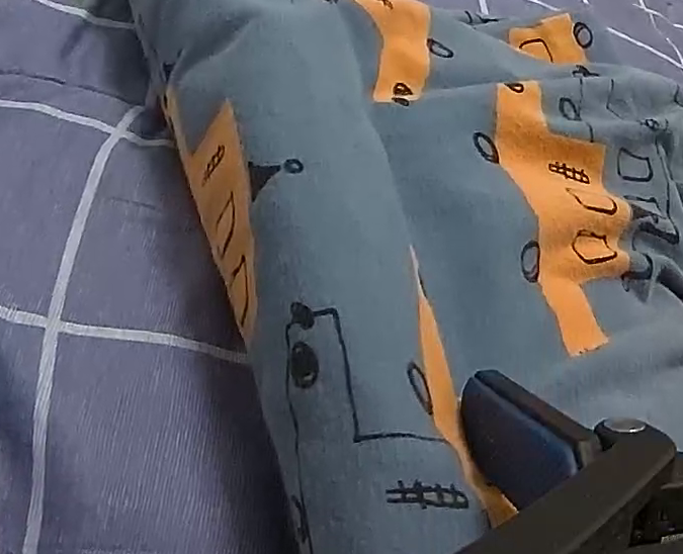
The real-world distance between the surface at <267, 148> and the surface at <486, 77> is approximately 8.9 cm.
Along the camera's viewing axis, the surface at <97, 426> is 14.2 cm out.
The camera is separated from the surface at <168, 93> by 18.7 cm.
